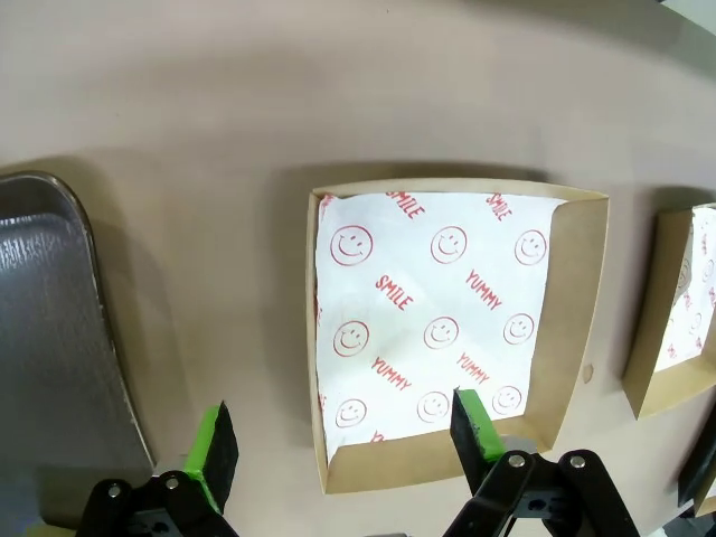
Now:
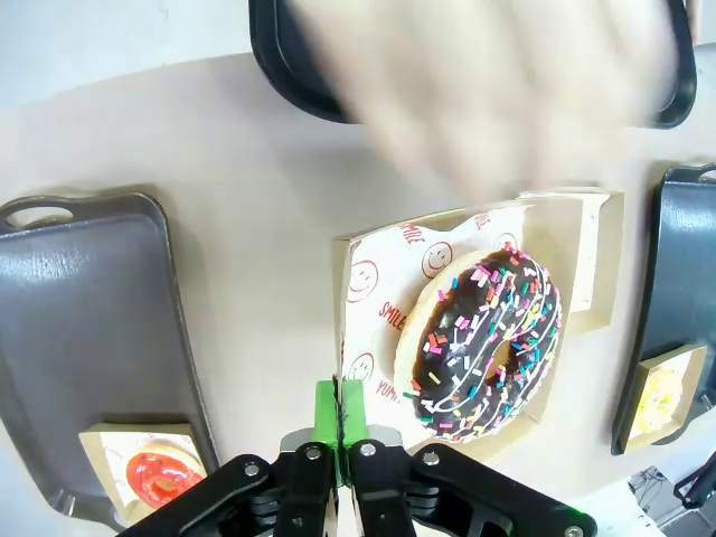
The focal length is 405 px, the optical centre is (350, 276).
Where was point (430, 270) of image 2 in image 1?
moved
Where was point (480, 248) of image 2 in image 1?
moved
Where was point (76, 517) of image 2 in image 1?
out of view
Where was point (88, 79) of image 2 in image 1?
out of view
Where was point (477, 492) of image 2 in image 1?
on the gripper
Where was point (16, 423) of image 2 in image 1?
out of view
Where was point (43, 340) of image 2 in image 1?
out of view
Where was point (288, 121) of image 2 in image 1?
[348, 40]
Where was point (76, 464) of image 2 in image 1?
out of view
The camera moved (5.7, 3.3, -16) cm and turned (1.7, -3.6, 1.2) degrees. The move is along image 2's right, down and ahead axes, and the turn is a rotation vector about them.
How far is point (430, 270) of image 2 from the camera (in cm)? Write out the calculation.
In image 1: it moved, so can't triangulate
Depth by eye ~ 15.9 cm
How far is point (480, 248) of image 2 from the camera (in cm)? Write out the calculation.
In image 1: it moved, so can't triangulate
Depth by eye ~ 16.9 cm
